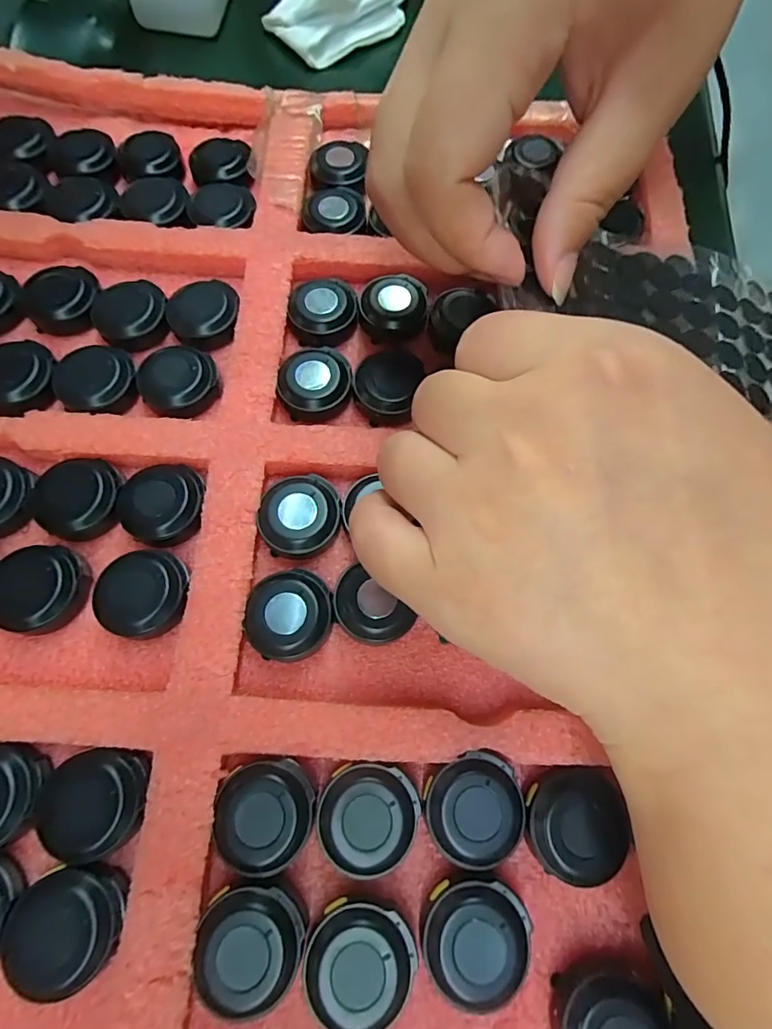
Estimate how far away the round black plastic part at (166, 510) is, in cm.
17.9
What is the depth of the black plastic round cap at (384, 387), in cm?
20.1
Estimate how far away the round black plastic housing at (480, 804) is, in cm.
14.9
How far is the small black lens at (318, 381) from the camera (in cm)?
20.0
